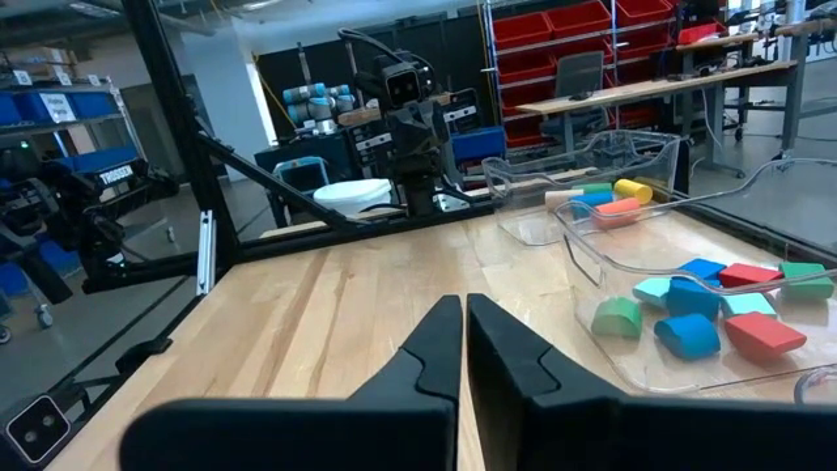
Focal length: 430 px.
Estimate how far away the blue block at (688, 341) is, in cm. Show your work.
True size ≈ 3.3 cm
Endpoints: (682, 316), (692, 358)
Size in pixels = sqrt((692 - 682)^2 + (358 - 316)^2) = 43 px
Depth = focal length * true size / size in pixels = 430 * 3.3 / 43 = 33.0 cm
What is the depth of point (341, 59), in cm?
349.1
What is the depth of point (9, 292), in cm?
345.0
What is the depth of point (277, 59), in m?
3.464
